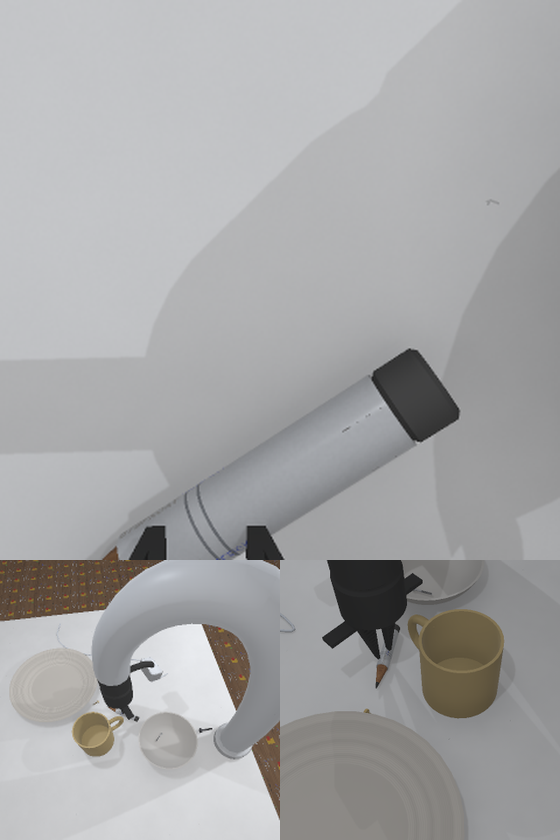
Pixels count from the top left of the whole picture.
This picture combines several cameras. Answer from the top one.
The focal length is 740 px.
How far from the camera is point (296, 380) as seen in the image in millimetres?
137

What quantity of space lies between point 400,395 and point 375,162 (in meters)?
0.039

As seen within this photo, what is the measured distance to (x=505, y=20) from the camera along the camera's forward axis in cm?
12.3

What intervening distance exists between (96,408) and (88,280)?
0.081ft

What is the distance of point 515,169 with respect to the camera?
0.131 metres

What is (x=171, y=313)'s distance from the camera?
0.130 meters

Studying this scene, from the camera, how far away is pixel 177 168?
123mm

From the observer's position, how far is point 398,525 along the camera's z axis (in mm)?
149

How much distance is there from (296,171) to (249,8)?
2.7cm

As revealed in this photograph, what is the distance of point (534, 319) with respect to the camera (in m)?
0.140

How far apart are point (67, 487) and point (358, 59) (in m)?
0.093

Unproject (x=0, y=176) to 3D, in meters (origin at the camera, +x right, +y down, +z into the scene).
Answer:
(-0.046, -0.017, 0.119)

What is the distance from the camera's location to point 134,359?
13.2 cm

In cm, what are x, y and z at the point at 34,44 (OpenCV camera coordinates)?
(-3.9, -3.7, 11.4)

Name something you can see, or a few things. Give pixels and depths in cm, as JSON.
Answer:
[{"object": "marker", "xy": [304, 463], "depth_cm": 12.7}]
